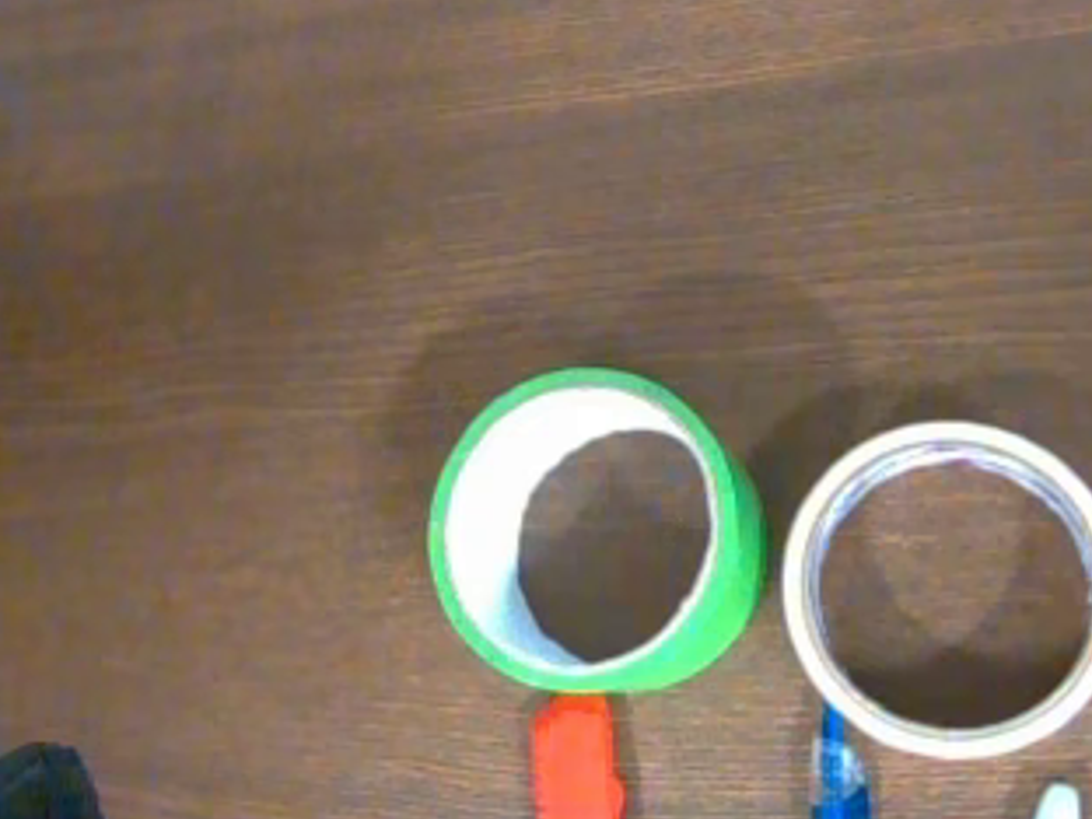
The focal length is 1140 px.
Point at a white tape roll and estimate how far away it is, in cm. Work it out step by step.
Pixel: (929, 446)
Edges: (953, 425), (953, 757)
Size in pixels = 757 − 425 = 332 px
Actual size ≈ 9.1 cm
Distance from the camera = focal length × actual size / size in pixels = 1140 × 9.1 / 332 = 31.2 cm
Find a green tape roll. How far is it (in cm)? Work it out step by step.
Pixel: (579, 407)
Edges: (596, 369), (596, 691)
Size in pixels = 691 − 369 = 322 px
Actual size ≈ 8.9 cm
Distance from the camera = focal length × actual size / size in pixels = 1140 × 8.9 / 322 = 31.5 cm
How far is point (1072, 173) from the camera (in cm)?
35.6
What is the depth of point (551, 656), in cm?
33.4
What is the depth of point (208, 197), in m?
0.451
